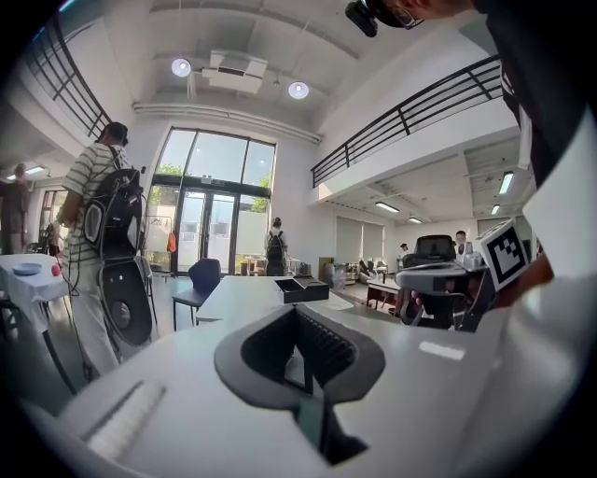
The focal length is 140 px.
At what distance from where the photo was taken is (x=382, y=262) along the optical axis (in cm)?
597.8

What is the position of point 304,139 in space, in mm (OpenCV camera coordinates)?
(332, -3440, 4433)

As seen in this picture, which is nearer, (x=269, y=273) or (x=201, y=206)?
(x=269, y=273)

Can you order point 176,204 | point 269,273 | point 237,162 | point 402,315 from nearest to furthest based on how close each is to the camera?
point 402,315, point 269,273, point 176,204, point 237,162

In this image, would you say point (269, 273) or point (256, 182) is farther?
point (256, 182)

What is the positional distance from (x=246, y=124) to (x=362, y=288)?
260.88 inches

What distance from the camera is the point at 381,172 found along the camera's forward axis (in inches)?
87.41

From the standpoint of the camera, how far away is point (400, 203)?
11.981 feet

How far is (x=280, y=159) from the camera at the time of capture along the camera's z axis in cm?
425.2

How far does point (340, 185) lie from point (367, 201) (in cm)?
176.0

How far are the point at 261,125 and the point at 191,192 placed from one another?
9.878 ft

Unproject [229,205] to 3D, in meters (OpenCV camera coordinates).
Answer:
(-1.890, -0.873, 3.773)

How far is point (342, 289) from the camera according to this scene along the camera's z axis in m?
4.342

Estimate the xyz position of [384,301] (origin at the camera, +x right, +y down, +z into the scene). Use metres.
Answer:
(1.579, 1.144, 2.119)

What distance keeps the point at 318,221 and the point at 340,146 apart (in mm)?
2408

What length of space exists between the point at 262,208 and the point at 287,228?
98.3cm

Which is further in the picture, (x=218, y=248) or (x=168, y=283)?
(x=218, y=248)

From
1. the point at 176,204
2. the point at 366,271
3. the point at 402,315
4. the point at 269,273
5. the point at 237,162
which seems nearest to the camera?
the point at 402,315

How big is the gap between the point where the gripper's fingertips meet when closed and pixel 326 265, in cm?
463.5

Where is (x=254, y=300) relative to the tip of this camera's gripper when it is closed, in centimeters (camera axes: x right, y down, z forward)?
(-21.9, 27.6, 56.6)

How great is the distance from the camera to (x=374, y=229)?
5948mm

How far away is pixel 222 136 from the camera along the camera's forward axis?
370.3 cm

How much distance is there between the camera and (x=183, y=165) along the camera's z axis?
3.159 meters

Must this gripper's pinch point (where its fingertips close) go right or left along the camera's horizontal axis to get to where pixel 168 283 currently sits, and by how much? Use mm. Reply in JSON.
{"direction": "left", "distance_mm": 3006}

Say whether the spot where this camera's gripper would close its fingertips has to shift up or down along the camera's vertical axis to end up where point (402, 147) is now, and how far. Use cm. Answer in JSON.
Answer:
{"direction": "up", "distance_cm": 155.1}

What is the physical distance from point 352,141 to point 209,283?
4249 millimetres

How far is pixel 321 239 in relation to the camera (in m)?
4.710
